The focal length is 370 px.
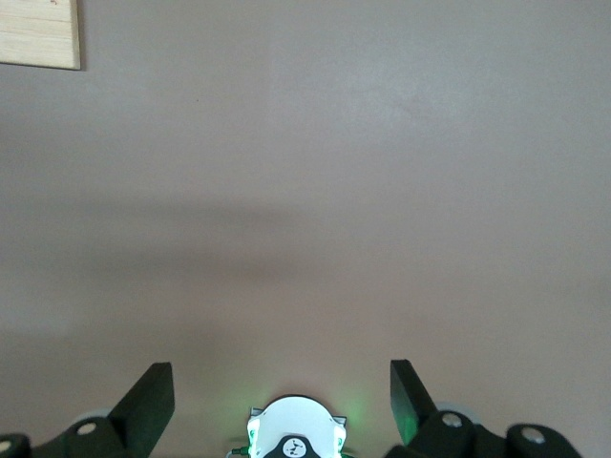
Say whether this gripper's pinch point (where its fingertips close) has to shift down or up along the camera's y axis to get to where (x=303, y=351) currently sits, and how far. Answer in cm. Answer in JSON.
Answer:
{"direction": "down", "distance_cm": 16.5}

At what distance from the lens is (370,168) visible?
0.600 m

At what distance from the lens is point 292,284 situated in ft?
2.141

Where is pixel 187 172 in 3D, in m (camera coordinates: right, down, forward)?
(-0.199, -0.097, 0.612)

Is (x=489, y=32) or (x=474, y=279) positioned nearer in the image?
(x=489, y=32)

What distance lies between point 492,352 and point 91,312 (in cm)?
74.2

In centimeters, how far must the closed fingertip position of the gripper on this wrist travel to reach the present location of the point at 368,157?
48.0

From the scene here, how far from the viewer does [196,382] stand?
0.707 meters

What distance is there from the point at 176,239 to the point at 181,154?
0.480 feet

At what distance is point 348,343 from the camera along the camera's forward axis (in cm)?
67.6

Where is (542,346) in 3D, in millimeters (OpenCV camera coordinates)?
(427, 212, 665)

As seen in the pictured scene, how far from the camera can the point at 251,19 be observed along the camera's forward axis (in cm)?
55.4

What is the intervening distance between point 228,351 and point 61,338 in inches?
12.60

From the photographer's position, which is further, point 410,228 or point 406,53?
point 410,228

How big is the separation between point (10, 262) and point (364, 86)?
2.262 ft

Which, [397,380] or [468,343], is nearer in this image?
[397,380]

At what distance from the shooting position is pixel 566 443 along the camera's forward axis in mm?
93

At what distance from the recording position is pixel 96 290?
668 millimetres

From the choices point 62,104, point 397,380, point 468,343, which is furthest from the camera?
point 468,343

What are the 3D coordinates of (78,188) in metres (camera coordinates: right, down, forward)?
(-0.390, -0.072, 0.624)

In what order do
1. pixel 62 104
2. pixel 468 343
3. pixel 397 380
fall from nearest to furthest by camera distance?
pixel 397 380, pixel 62 104, pixel 468 343

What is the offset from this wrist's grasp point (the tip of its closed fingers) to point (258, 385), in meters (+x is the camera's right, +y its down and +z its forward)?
(-0.084, 0.236, 0.540)

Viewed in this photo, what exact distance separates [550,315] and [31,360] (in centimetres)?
97.1

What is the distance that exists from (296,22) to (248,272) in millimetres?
409

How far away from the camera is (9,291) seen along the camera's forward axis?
674mm

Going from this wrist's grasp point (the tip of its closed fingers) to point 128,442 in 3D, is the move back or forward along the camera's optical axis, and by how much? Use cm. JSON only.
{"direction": "back", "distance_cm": 5.0}

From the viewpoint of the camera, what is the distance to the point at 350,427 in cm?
72.0
